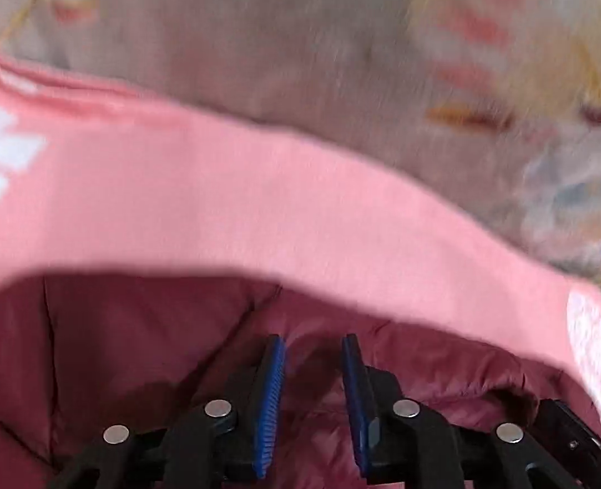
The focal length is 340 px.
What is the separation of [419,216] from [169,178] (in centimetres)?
16.4

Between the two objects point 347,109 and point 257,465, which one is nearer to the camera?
point 257,465

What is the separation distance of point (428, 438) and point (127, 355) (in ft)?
0.329

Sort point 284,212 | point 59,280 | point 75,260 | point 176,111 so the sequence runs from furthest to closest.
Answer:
1. point 176,111
2. point 284,212
3. point 75,260
4. point 59,280

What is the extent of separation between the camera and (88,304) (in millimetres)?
110

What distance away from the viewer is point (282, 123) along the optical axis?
8.37 inches

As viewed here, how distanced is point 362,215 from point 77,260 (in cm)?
16.2

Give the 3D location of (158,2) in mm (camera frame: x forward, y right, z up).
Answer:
(137, -76, 129)

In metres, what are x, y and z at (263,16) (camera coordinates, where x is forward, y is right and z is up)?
(0.140, -0.019, 0.111)

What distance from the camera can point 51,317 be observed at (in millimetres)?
103

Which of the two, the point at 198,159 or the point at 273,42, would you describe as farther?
the point at 198,159

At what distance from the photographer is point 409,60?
5.76 inches

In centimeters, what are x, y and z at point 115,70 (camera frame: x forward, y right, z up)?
(18.7, -12.7, 11.9)

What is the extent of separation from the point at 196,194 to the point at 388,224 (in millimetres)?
117

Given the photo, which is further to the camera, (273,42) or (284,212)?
(284,212)

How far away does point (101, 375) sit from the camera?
10.0 centimetres

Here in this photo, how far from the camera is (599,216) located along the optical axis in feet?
0.689

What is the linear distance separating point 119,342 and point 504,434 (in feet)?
0.404

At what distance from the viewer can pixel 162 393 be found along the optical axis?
4.10 inches

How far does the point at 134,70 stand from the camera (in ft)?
0.611

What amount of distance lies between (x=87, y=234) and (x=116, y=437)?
0.123m

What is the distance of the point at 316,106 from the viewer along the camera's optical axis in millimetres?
192

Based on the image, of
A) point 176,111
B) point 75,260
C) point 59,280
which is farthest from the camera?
point 176,111
